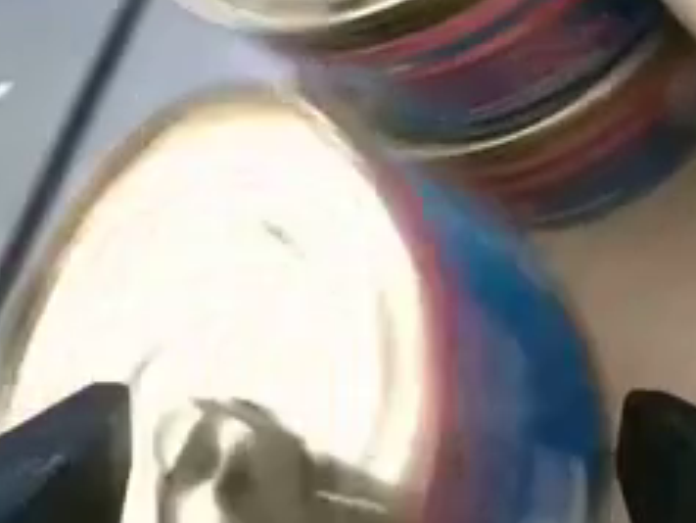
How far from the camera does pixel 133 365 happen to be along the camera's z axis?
0.126 metres

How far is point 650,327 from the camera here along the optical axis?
18.0 centimetres

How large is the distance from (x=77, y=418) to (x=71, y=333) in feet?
0.148

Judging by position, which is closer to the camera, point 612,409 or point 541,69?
point 541,69

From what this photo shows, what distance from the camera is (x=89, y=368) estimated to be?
12.9 cm

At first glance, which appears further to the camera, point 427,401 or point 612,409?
point 612,409

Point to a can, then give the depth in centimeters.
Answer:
(312, 433), 10.9 centimeters

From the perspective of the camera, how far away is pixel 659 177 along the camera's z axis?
0.186m

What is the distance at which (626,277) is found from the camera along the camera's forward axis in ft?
0.609

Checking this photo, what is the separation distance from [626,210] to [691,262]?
0.056ft

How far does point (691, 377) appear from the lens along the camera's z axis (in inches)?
6.83

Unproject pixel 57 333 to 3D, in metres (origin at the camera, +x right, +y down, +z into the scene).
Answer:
(-0.042, 0.010, 0.135)

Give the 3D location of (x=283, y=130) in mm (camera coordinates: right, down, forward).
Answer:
(-9, -17, 127)

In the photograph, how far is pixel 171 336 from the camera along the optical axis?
0.408 feet

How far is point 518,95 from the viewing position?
0.147m

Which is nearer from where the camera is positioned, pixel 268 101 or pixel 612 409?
pixel 268 101

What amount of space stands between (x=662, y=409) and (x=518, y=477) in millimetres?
24

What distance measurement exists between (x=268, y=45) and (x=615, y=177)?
0.245ft
